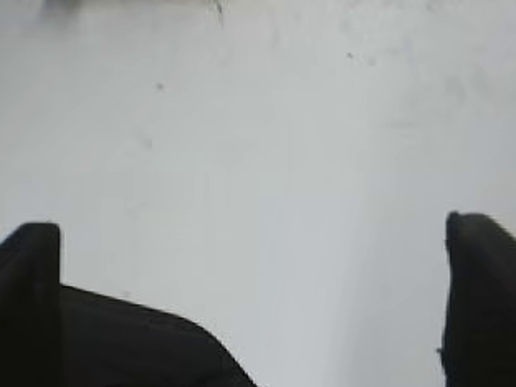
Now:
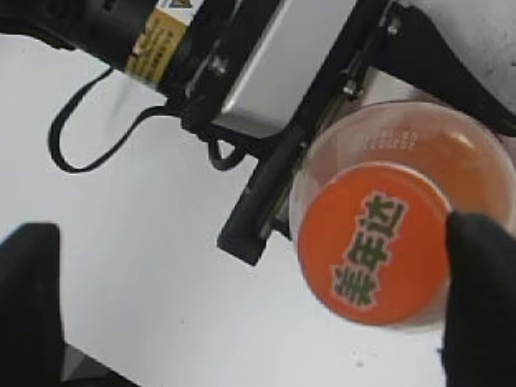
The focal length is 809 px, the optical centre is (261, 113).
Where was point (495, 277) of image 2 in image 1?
on the gripper
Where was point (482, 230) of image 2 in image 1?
on the gripper
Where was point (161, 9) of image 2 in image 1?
out of view
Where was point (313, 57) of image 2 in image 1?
out of view
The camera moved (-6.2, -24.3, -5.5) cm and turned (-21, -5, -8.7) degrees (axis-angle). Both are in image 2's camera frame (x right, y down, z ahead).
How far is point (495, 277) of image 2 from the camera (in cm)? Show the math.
Same point in image 1: it moves with the camera, so can't triangulate
Depth ≈ 9.7 cm
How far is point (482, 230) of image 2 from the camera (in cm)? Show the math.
Same point in image 1: it moves with the camera, so can't triangulate
Depth ≈ 11.1 cm
